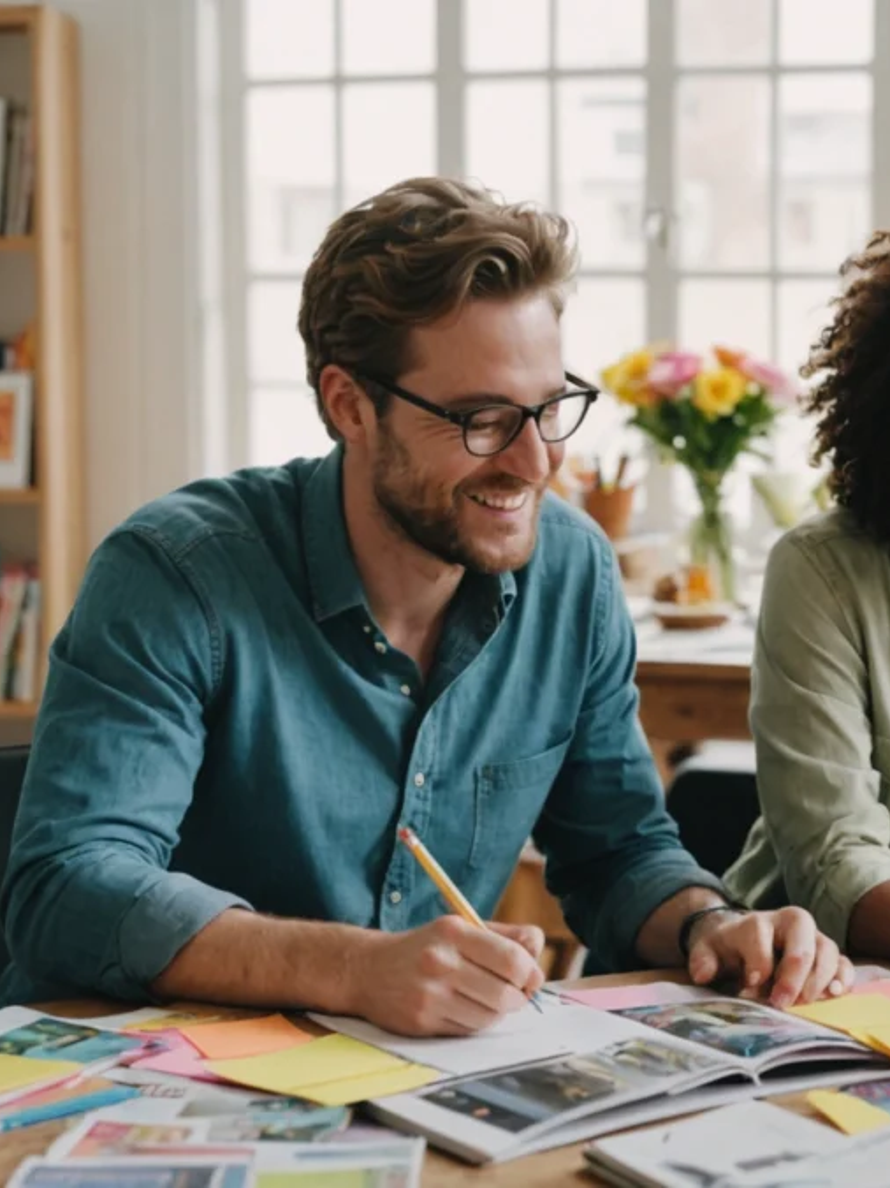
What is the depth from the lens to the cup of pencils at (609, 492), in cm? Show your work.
Edge pixels: (620, 455), (613, 540)
Real span across the view ≈ 16.5 cm
Span in pixels = √((620 − 613)² + (540 − 455)²) = 85 px
Focal length ≈ 2060 px
Depth = focal length × real span / span in pixels = 2060 × 16.5 / 85 = 399.9 cm
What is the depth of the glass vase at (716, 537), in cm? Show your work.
Edge pixels: (707, 472), (721, 601)
Real span across the view ≈ 24.1 cm
Span in pixels = √((721 − 707)² + (601 − 472)²) = 130 px
Depth = focal length × real span / span in pixels = 2060 × 24.1 / 130 = 381.9 cm
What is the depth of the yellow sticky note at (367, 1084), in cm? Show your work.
Edge pixels: (302, 1099), (433, 1069)
Real span across the view ≈ 8.4 cm
Span in pixels = √((433 − 302)² + (1099 − 1069)²) = 134 px
Depth = focal length × real span / span in pixels = 2060 × 8.4 / 134 = 129.1 cm
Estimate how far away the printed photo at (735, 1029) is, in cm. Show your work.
Edge pixels: (620, 1012), (851, 1046)
Real span across the view ≈ 16.2 cm
Span in pixels = √((851 − 620)² + (1046 − 1012)²) = 233 px
Depth = focal length × real span / span in pixels = 2060 × 16.2 / 233 = 143.2 cm
